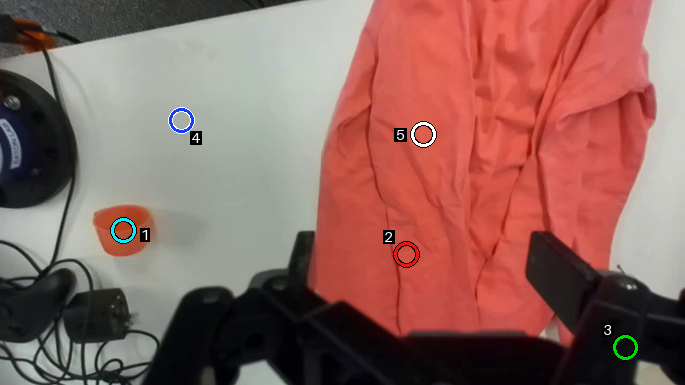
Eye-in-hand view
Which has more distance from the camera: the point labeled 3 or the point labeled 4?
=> The point labeled 4
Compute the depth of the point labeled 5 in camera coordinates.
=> 43.4 cm
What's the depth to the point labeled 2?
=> 48.3 cm
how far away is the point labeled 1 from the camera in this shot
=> 45.5 cm
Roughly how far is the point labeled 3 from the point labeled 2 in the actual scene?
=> 40.3 cm
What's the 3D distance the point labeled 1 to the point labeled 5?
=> 36.0 cm
